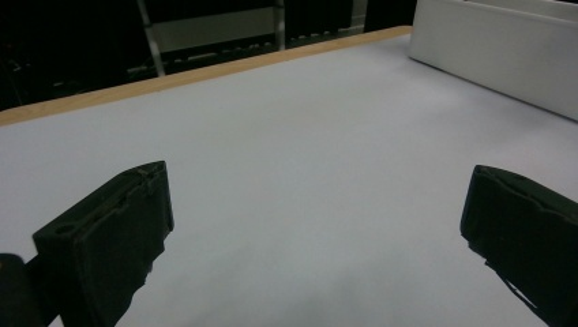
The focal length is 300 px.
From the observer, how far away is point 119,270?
0.065 m

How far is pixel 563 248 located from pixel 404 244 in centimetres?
14.8

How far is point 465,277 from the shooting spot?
0.609 feet

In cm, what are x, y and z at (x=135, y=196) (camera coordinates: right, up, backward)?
(-3.7, -0.8, -7.0)

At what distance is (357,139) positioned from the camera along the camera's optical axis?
11.87 inches

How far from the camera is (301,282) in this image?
7.21 inches

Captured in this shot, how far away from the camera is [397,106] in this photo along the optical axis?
1.163 ft

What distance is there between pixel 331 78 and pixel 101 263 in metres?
0.397

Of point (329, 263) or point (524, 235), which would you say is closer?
point (524, 235)

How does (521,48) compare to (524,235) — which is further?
(521,48)

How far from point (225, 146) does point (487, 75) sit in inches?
13.64

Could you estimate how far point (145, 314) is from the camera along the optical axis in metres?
0.168

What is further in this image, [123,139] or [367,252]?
[123,139]

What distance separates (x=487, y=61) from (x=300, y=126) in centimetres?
26.3

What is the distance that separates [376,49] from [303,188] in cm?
36.8

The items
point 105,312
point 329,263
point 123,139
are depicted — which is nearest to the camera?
point 105,312

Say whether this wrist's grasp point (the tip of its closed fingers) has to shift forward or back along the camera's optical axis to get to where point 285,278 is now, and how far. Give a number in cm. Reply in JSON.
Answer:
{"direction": "forward", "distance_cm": 7.2}

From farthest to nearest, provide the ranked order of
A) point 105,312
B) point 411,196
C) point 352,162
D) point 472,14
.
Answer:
1. point 472,14
2. point 352,162
3. point 411,196
4. point 105,312

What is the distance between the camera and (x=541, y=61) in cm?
32.8

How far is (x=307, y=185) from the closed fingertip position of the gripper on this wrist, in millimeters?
136

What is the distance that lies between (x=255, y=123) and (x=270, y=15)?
164.6 centimetres

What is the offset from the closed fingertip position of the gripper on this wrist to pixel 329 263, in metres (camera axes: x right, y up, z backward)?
(0.017, -0.058, -0.080)

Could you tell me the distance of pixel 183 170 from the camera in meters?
0.264

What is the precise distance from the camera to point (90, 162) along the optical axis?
27.2cm

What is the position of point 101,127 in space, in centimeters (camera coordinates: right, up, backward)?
(-20.3, 4.0, -31.9)

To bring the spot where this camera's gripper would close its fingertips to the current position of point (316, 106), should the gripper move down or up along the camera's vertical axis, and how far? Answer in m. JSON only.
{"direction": "up", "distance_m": 0.075}

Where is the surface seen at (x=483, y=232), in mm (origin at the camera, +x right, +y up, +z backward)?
(54, -19, -81)
